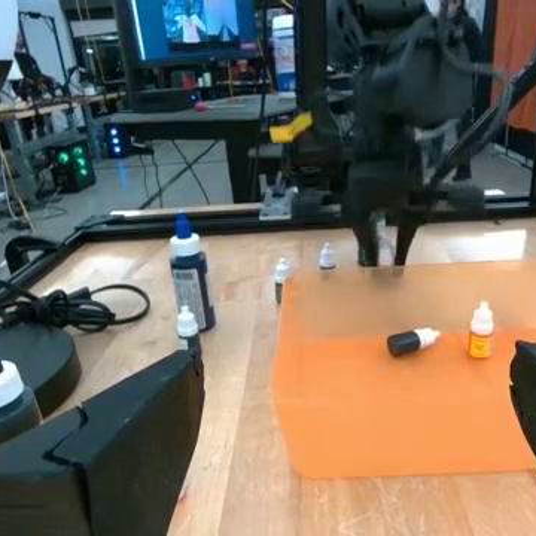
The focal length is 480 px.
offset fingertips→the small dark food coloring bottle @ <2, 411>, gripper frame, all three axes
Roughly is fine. Left: 17 cm, down: 10 cm, forward: 11 cm
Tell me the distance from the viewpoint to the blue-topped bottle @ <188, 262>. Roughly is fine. 45 cm
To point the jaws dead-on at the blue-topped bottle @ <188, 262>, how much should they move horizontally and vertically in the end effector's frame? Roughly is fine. Left: 12 cm, down: 9 cm
